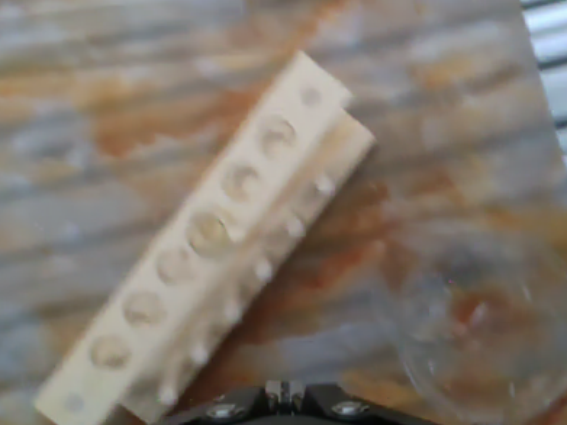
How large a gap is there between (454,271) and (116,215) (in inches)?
8.97

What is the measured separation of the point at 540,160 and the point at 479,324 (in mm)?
117

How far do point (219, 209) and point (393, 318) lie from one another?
15.8 cm

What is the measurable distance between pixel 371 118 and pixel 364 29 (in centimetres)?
5.8

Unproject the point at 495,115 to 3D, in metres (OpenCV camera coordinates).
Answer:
(0.141, -0.065, 0.433)

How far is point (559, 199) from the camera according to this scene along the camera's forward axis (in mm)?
437

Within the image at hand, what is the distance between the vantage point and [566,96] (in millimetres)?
435

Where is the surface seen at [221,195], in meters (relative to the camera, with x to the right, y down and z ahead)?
(-0.033, -0.009, 0.352)

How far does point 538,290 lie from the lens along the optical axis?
44.0 cm

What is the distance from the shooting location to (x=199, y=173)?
43.2 cm

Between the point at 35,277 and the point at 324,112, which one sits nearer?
the point at 324,112

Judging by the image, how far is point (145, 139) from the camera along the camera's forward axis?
0.430m

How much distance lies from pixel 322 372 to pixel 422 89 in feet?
0.657

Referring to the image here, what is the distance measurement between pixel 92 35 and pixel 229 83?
0.093 m

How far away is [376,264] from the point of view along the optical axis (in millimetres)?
438

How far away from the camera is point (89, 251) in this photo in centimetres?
43.4

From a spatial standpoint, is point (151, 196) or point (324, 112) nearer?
point (324, 112)

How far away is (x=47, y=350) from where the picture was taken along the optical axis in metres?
0.437

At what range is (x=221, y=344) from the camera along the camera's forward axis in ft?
1.441

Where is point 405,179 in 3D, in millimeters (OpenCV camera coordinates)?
(81, -22, 435)
